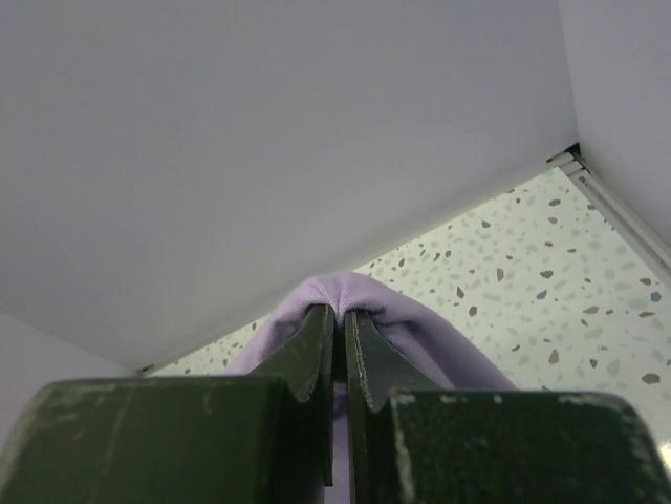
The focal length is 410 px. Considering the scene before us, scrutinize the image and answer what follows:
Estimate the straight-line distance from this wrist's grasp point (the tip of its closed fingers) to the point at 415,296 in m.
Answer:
0.639

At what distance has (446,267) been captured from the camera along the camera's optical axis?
2.534ft

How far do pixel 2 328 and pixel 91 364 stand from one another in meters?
0.208

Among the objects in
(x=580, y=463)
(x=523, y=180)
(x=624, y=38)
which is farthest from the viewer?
(x=523, y=180)

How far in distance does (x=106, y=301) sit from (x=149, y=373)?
269mm

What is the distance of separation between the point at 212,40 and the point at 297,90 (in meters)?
0.135

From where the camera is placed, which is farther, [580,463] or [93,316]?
[93,316]

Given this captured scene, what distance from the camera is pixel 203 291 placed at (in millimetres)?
911

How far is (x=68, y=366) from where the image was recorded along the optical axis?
0.951m

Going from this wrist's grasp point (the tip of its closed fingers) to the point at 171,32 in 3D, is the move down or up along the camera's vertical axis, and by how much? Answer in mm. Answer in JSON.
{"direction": "up", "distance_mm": 315}

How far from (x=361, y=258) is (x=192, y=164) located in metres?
0.392

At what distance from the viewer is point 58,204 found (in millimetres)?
693

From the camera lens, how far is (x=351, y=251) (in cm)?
89.3

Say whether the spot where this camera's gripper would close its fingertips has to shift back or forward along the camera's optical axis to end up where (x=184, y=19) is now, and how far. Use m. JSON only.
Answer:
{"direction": "forward", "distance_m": 0.379}

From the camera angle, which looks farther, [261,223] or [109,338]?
[109,338]

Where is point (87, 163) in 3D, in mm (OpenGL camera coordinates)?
(-407, 151, -649)

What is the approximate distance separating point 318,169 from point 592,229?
46.8cm

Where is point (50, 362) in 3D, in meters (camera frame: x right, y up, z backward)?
(-0.663, -0.235, -0.922)

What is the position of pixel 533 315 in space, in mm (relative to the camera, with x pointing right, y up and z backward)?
(294, -88, -638)

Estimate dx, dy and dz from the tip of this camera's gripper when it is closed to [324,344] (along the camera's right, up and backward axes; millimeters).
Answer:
(-3, -3, 51)

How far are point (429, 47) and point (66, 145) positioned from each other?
568mm

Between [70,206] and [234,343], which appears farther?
[234,343]

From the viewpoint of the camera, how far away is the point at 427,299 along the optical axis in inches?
29.69

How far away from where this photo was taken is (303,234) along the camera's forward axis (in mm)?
836

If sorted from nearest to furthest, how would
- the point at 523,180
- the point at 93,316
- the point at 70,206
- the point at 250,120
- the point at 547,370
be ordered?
the point at 547,370, the point at 250,120, the point at 70,206, the point at 523,180, the point at 93,316

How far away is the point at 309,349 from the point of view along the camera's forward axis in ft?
0.312

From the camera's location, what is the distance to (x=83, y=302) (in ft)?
2.894
